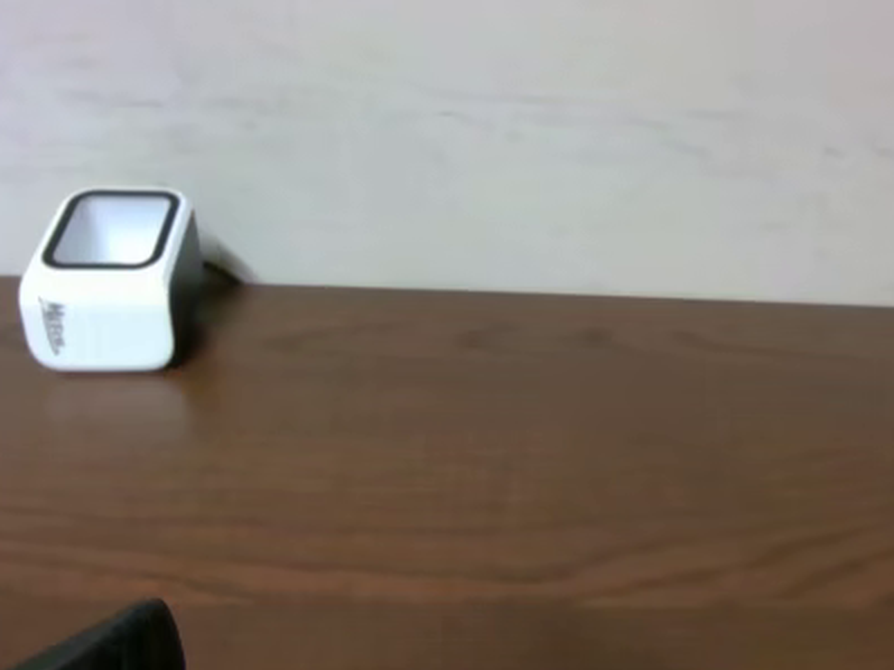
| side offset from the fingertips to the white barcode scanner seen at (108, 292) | 26.2 centimetres to the left |
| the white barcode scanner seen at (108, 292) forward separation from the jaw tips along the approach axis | 35.5 centimetres |
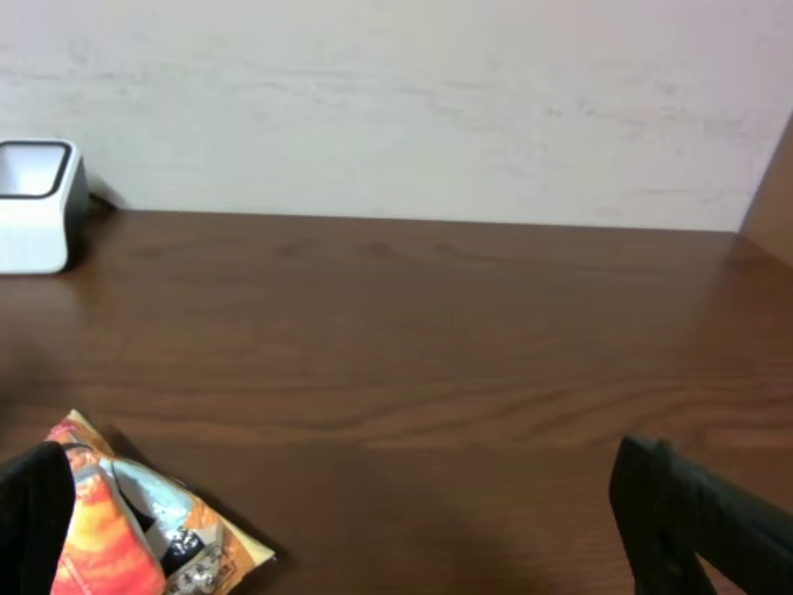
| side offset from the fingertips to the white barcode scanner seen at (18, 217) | 26.3 centimetres to the left |
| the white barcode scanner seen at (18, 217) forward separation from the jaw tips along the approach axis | 35.5 centimetres |
